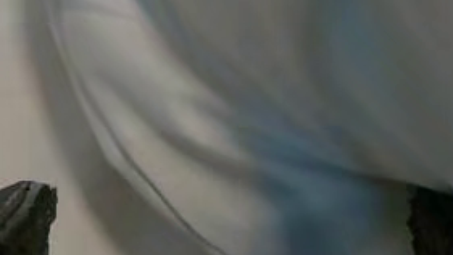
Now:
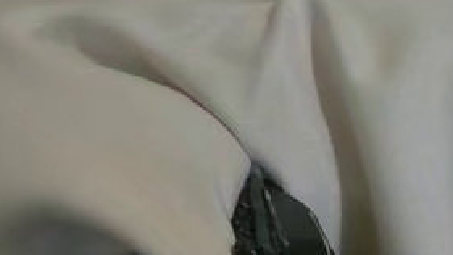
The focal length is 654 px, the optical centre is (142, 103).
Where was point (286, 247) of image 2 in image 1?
on the gripper
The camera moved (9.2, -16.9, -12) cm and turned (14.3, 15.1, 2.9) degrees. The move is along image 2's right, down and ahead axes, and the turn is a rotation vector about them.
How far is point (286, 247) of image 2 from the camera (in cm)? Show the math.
Match in image 1: it moves with the camera, so can't triangulate
Depth by eye ≈ 8.1 cm
